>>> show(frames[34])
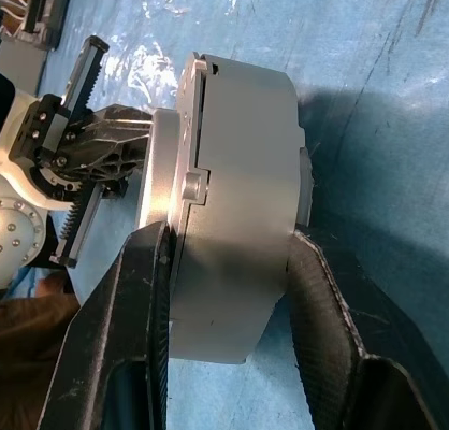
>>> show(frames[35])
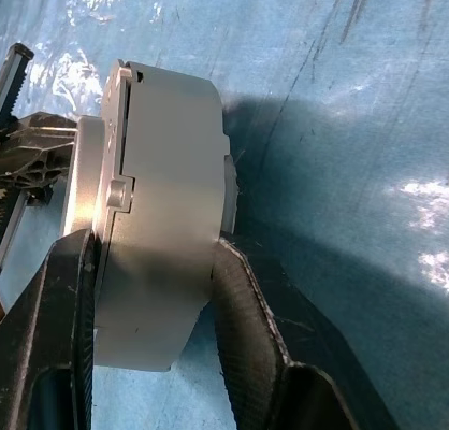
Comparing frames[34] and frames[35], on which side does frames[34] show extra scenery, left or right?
Left.
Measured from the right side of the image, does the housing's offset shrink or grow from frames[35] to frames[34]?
Shrink.
